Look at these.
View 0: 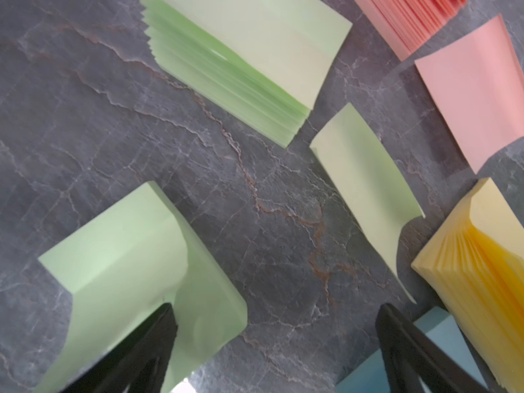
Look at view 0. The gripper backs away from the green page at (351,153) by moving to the left.
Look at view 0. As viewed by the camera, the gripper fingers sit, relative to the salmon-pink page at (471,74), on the left.
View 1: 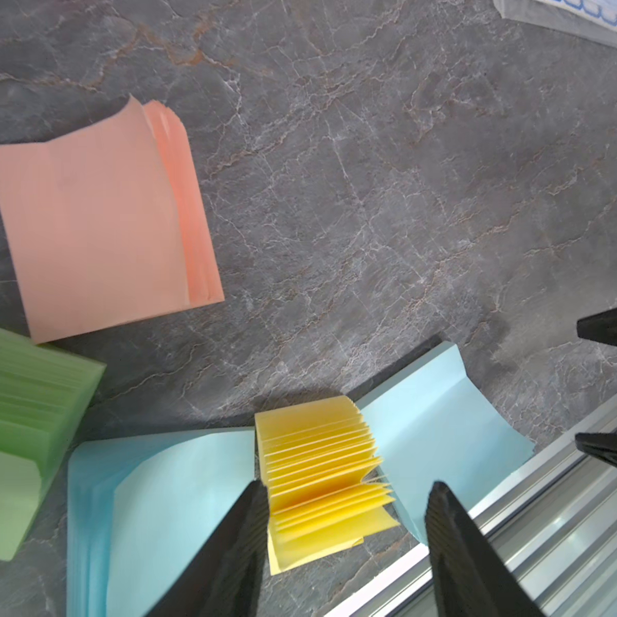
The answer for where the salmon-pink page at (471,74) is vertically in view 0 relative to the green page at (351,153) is up.
